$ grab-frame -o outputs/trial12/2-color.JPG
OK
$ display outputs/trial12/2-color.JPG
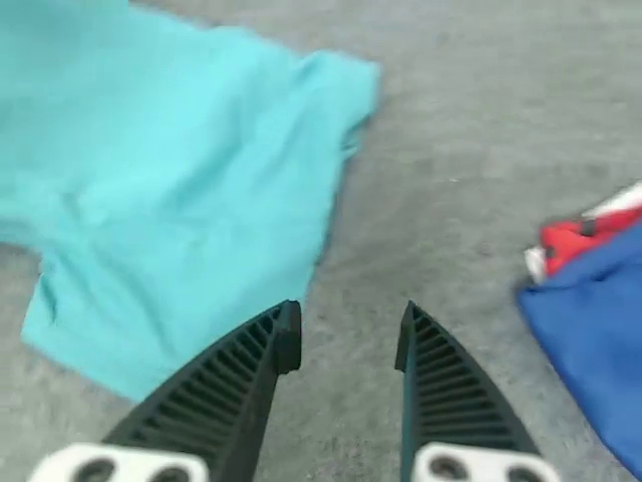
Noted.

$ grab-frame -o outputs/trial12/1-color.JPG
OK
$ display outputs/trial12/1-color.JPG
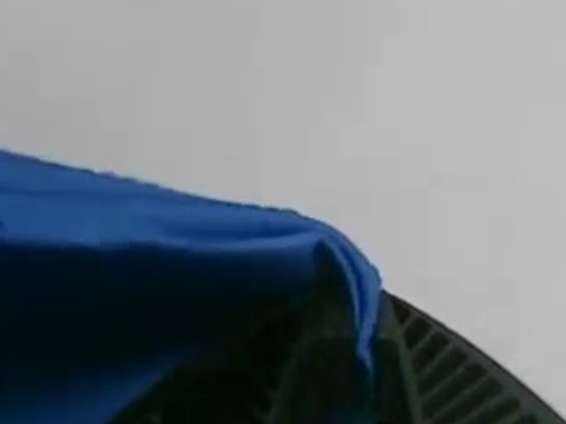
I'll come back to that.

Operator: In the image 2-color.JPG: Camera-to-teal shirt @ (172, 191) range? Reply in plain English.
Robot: The camera is separated from the teal shirt @ (172, 191) by 247 mm.
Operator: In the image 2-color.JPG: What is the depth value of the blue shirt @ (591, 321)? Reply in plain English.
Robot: The depth of the blue shirt @ (591, 321) is 245 mm.
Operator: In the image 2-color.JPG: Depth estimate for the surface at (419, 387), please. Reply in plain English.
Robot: The camera is separated from the surface at (419, 387) by 97 mm.
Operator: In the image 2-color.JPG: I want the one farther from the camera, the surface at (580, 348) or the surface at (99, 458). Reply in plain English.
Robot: Of the pair the surface at (580, 348) and the surface at (99, 458), the one farther out is the surface at (580, 348).
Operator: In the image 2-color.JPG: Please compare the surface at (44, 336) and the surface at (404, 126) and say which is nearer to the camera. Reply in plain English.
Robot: Weighing the surface at (44, 336) against the surface at (404, 126) for camera distance, the nearer is the surface at (44, 336).
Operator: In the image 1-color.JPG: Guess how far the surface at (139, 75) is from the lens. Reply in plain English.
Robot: The surface at (139, 75) sits 388 mm from the camera.
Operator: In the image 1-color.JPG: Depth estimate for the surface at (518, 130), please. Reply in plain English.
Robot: The surface at (518, 130) is at a depth of 378 mm.
